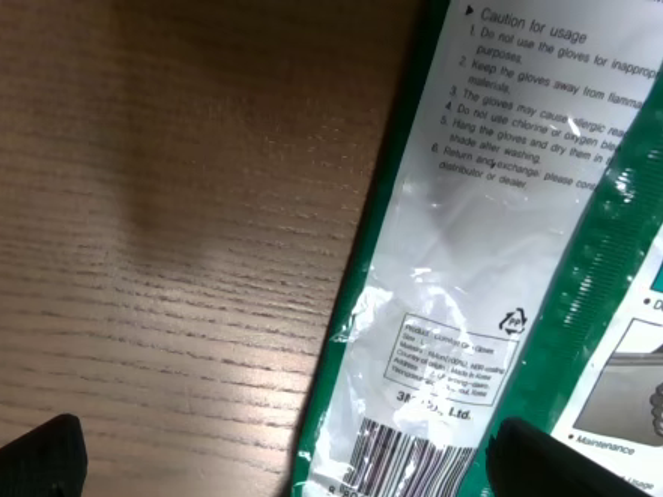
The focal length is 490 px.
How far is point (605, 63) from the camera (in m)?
0.112
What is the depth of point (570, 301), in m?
0.132
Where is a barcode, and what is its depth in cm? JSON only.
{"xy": [406, 473], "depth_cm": 15.2}
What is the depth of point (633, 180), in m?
0.120
